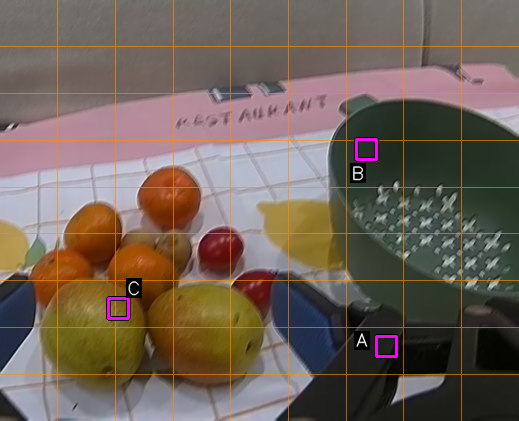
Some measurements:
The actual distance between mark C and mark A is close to 21 centimeters.
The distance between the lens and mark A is 9 centimeters.
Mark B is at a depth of 40 centimeters.
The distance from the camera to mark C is 27 centimeters.
